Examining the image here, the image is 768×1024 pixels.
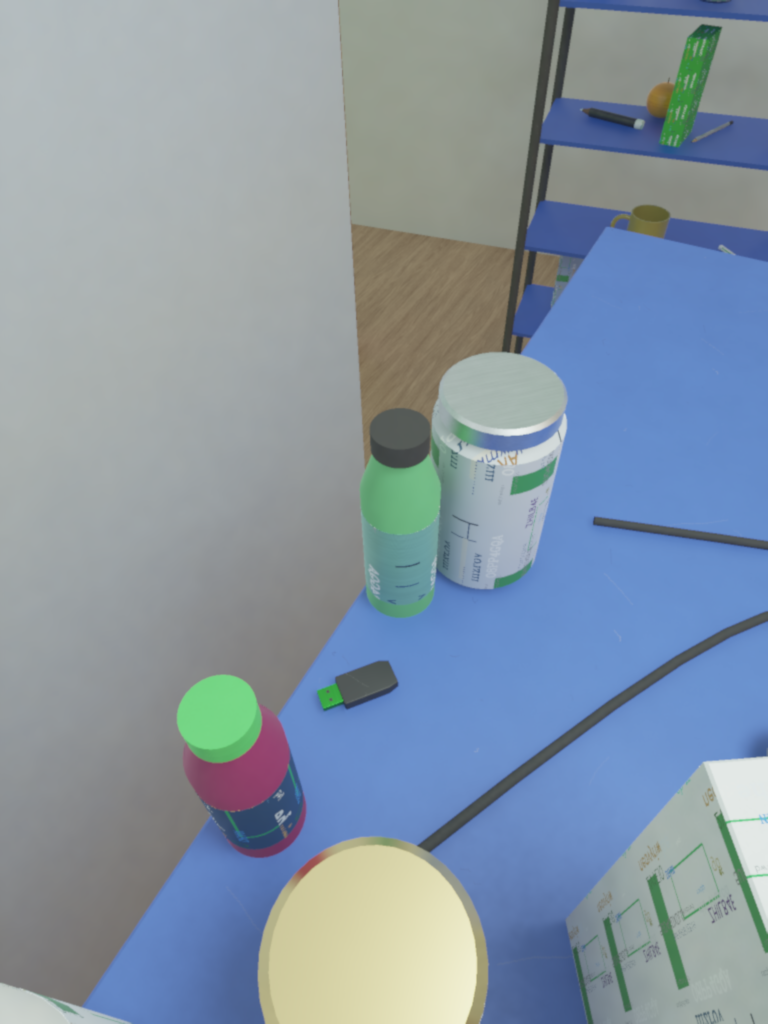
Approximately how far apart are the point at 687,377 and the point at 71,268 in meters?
0.511

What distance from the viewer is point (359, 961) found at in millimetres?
220

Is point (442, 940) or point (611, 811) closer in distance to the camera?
point (442, 940)

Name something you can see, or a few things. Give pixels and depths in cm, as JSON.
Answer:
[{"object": "plug", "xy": [359, 686], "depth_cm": 39.2}]

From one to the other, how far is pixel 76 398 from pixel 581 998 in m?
0.564

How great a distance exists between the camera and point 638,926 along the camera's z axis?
8.96 inches

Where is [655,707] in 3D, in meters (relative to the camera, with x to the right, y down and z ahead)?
(0.152, 0.110, 0.389)

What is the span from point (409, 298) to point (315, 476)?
53.81 inches

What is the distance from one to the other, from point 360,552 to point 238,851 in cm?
107.0

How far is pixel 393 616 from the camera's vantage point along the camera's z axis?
1.409 feet

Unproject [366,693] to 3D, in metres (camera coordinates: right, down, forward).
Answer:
(-0.010, 0.102, 0.389)

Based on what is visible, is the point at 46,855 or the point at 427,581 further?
the point at 46,855

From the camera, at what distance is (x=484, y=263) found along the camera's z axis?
2416 millimetres

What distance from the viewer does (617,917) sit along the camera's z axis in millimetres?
248

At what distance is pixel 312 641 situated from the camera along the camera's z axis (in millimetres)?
1345

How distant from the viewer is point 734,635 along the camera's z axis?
0.414 metres

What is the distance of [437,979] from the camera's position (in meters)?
0.216

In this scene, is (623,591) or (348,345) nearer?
(623,591)
